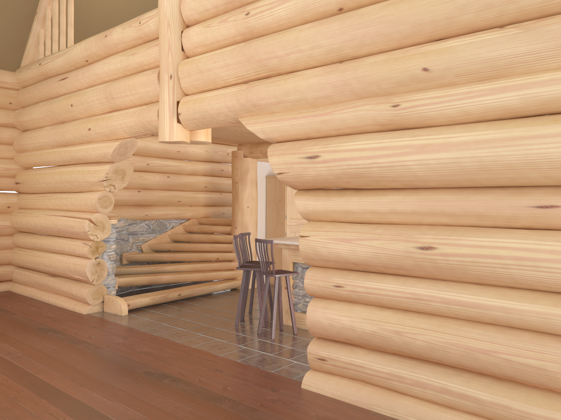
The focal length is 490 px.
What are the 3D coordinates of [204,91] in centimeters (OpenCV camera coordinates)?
(-95, -149, 608)

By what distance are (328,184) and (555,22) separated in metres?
2.23

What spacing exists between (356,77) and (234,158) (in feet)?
19.8

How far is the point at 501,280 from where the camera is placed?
3.65 meters

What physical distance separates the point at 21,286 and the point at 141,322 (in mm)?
3757

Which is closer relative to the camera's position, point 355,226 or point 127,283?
point 355,226

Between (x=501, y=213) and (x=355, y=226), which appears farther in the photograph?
(x=355, y=226)

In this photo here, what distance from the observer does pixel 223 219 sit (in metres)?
10.6

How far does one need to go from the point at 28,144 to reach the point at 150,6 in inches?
156

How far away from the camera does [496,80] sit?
3.71 meters

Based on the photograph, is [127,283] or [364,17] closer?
[364,17]

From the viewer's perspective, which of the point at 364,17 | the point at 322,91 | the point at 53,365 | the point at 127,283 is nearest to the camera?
the point at 364,17

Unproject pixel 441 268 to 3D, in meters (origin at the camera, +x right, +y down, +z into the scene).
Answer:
(1.30, 0.47, 3.91)

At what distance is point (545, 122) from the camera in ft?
11.3

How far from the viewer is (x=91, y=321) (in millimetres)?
7287

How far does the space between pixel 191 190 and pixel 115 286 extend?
10.8 feet

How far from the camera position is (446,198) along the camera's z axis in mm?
3996

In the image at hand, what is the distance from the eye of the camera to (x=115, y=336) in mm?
6502

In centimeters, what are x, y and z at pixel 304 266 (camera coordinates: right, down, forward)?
(35, 81, 703)

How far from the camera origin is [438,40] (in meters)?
4.11

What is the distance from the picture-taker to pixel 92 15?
9.92 m

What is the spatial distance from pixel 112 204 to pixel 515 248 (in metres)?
6.26

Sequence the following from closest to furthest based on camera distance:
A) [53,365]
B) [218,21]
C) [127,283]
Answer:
[53,365], [218,21], [127,283]
